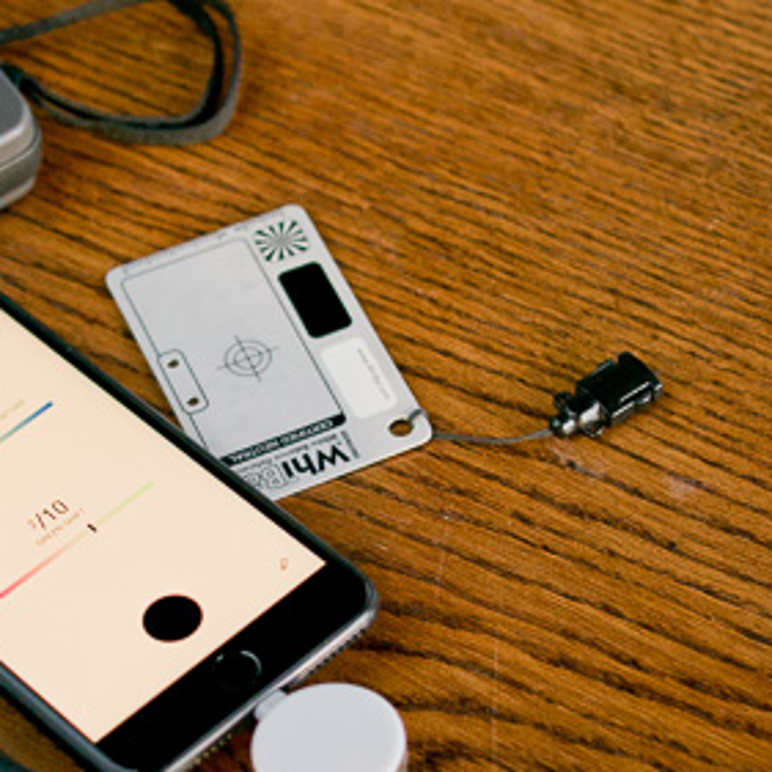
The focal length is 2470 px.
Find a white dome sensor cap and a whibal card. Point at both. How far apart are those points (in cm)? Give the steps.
White dome sensor cap: at (331, 756), depth: about 52.8 cm
Whibal card: at (270, 353), depth: about 59.3 cm
Offset across the image: about 9.1 cm
Depth offset = 59.3 - 52.8 = 6.5 cm
Distance = sqrt(offset across the image^2 + depth offset^2) = sqrt(9.1^2 + 6.5^2) = 11.2 cm
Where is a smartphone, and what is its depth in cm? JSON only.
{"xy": [53, 531], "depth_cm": 56.0}
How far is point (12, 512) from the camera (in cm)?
56.3
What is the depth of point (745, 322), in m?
0.592
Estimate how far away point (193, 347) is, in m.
0.592
